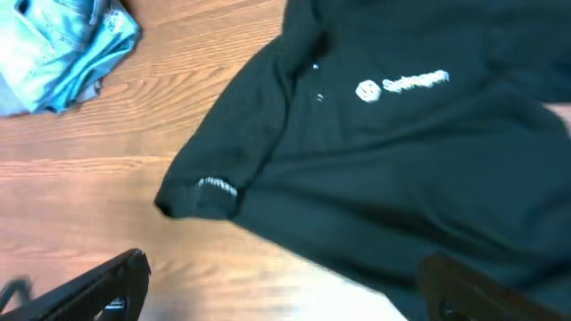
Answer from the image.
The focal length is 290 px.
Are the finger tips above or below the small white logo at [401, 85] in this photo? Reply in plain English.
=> In the photo, the finger tips are below the small white logo at [401, 85].
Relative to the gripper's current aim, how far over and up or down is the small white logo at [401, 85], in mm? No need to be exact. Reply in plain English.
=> The planar move that aligns the end effector with the small white logo at [401, 85] is 133mm right and 12mm up.
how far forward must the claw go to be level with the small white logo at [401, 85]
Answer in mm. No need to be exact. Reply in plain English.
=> Depth-wise, along the approach, the small white logo at [401, 85] lies in front of the fingers by 265mm.
